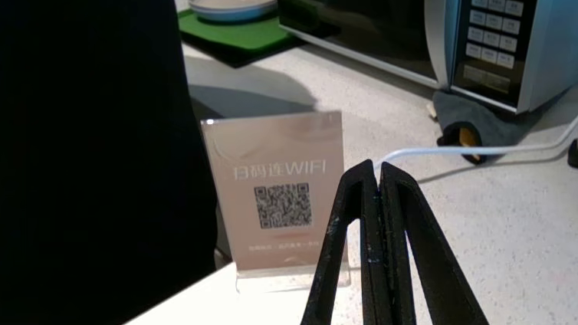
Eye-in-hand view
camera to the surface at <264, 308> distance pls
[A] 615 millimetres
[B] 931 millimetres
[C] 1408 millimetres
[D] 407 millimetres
[D]
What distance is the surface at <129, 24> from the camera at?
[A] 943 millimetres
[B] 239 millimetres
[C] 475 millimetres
[C]
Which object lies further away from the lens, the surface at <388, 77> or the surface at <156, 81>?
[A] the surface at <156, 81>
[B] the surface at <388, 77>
[B]
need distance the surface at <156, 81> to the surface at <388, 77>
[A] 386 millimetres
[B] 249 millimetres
[A]
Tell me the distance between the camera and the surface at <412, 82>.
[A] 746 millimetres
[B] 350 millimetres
[A]
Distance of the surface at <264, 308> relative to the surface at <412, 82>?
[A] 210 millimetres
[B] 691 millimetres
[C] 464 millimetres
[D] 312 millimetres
[C]
